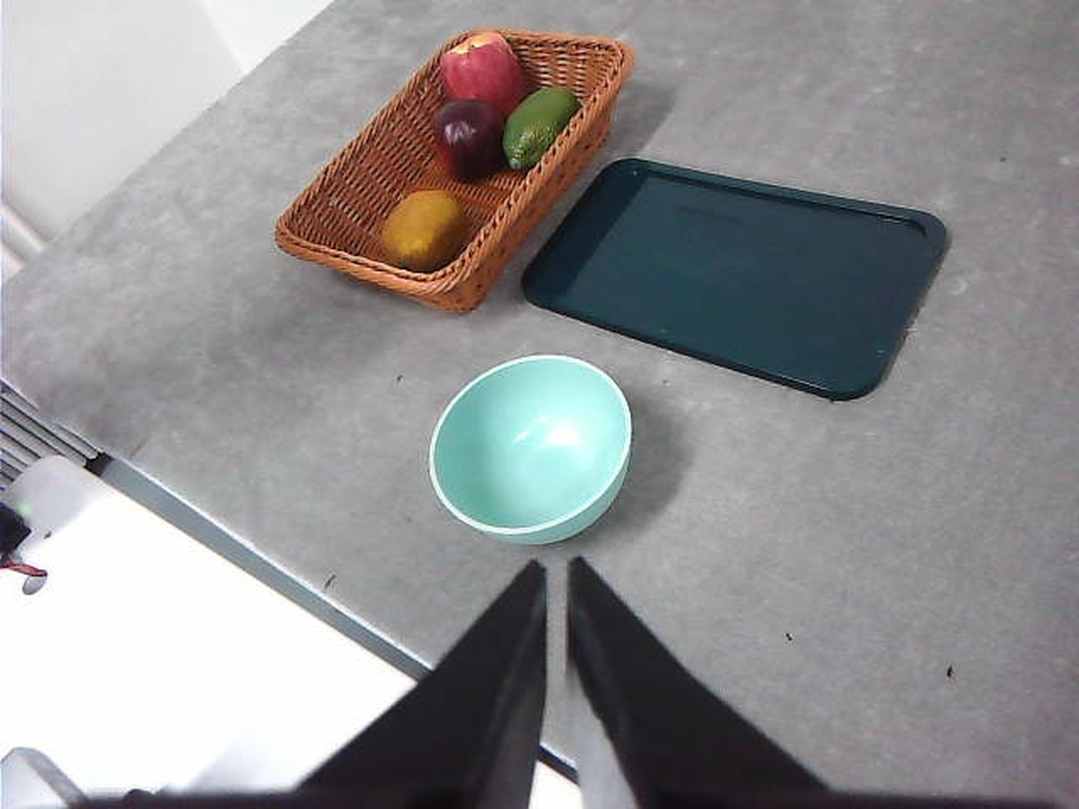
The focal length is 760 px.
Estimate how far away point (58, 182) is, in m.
1.370
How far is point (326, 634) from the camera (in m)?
0.457
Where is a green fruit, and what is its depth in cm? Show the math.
Position in the image: (542, 117)
Edges: (508, 158), (563, 88)
Size in the image = sqrt((563 - 508)^2 + (158 - 88)^2) = 89 px
True size: about 7.3 cm
Distance from the camera = focal length * true size / size in the image = 760 * 7.3 / 89 = 62.3 cm
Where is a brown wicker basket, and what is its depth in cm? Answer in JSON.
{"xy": [331, 226], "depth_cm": 63.5}
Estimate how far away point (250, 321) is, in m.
0.643
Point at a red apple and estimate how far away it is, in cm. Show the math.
Position in the image: (481, 68)
Edges: (450, 96), (517, 63)
Size in the image = sqrt((517 - 450)^2 + (96 - 63)^2) = 75 px
True size: about 6.4 cm
Distance from the camera = focal length * true size / size in the image = 760 * 6.4 / 75 = 64.9 cm
